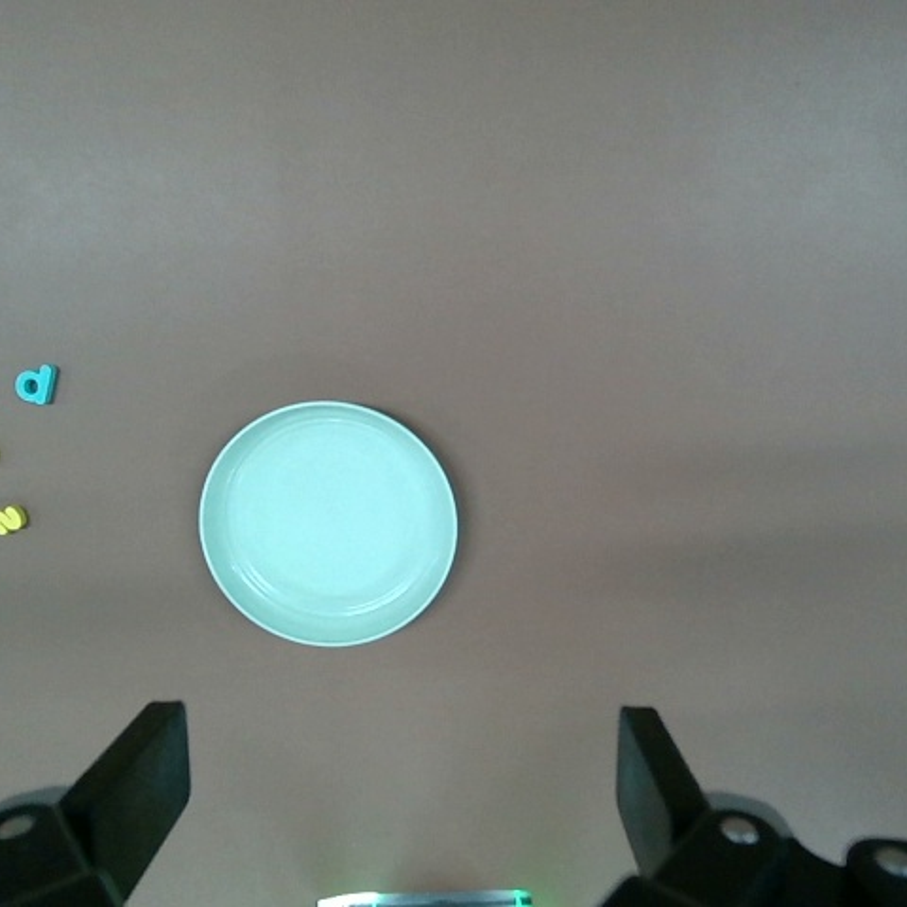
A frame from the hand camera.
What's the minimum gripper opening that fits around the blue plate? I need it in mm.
198
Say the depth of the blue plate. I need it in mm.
583
